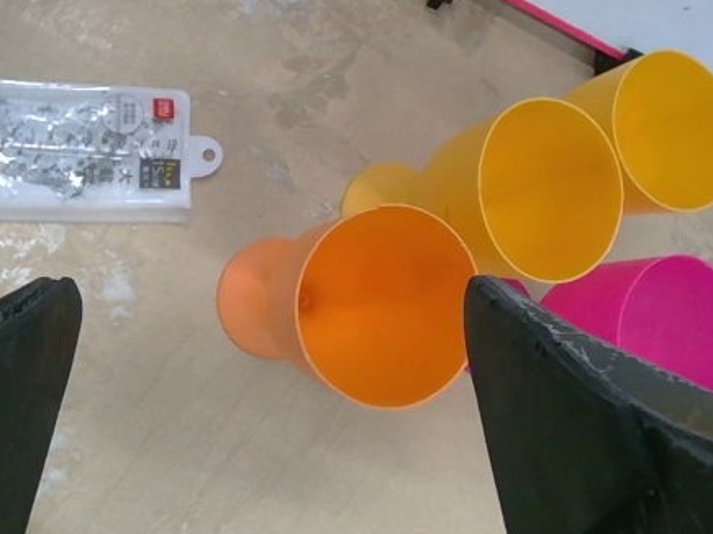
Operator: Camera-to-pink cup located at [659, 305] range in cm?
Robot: 37.9
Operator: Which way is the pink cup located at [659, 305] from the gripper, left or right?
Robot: right
